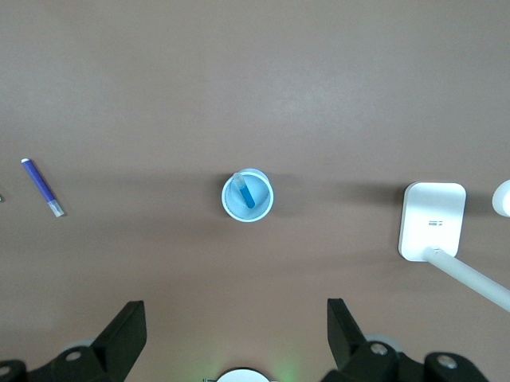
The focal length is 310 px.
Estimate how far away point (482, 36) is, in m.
0.57
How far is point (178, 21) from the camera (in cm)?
57.1
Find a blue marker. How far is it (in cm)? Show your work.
Pixel: (27, 163)
Edge pixels: (24, 158), (60, 215)
Apparent size = sqrt((60 - 24)^2 + (215 - 158)^2) = 67 px
Physical size ≈ 13.4 cm
Distance = focal length * physical size / apparent size = 310 * 13.4 / 67 = 62.0 cm
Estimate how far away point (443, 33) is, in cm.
56.8
